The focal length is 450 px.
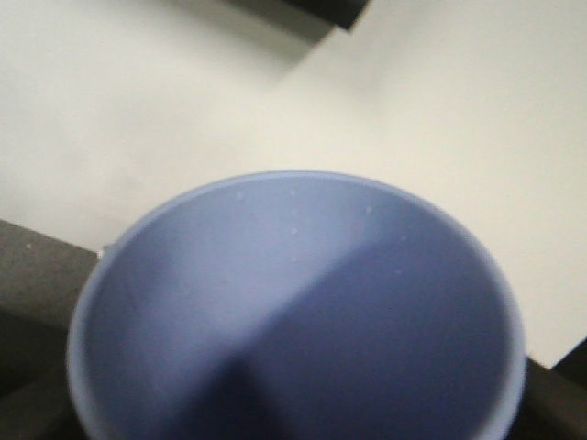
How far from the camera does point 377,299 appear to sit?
0.403ft

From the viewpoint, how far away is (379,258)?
12.3cm

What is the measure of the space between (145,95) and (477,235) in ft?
1.18

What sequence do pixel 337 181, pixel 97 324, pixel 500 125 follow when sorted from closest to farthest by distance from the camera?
1. pixel 97 324
2. pixel 337 181
3. pixel 500 125

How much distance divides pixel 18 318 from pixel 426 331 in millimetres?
372

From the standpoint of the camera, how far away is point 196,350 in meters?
0.09

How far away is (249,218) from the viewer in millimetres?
124

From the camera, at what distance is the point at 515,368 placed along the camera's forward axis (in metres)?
0.07

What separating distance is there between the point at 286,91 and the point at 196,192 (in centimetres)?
30.8

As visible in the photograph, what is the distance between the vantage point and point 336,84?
15.76 inches

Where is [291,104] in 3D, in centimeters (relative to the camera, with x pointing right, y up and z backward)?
(-0.5, 9.7, -40.9)

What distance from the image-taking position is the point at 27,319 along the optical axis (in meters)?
0.37

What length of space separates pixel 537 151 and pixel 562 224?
0.310 feet

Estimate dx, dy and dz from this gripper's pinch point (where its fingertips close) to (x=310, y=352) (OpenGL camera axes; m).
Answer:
(0.003, -0.009, -0.013)

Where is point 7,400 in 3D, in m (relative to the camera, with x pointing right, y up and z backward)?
(-0.044, -0.029, -0.068)

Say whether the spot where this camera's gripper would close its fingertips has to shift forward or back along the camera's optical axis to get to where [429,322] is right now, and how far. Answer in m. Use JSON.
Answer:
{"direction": "back", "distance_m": 0.018}

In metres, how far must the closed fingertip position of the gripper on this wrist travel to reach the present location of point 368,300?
0.02

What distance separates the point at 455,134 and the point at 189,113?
24.8cm

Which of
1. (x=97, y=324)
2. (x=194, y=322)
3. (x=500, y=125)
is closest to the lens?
(x=97, y=324)

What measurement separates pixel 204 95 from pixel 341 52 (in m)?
0.13

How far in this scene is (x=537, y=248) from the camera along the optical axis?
1.601 ft

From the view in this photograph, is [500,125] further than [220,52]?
Yes

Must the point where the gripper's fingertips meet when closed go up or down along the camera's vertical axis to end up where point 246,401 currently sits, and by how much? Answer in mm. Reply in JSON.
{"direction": "down", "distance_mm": 24}

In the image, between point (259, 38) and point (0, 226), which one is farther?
point (0, 226)

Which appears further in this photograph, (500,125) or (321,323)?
(500,125)

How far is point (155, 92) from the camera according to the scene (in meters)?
0.40

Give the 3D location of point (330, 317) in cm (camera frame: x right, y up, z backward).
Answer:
(1.0, -3.1, -13.0)
